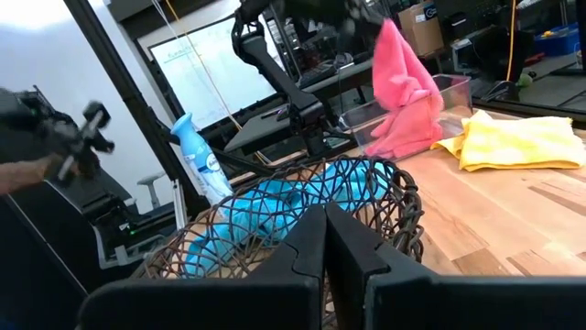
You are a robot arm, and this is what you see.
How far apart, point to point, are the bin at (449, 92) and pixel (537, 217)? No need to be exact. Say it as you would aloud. Thirty-two centimetres
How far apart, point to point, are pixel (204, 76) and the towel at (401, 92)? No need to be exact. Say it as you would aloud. Three hundred twenty-four centimetres
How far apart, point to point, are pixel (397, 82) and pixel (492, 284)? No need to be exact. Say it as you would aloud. Fifty-seven centimetres
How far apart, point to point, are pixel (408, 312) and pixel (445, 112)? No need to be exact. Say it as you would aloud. Sixty-two centimetres
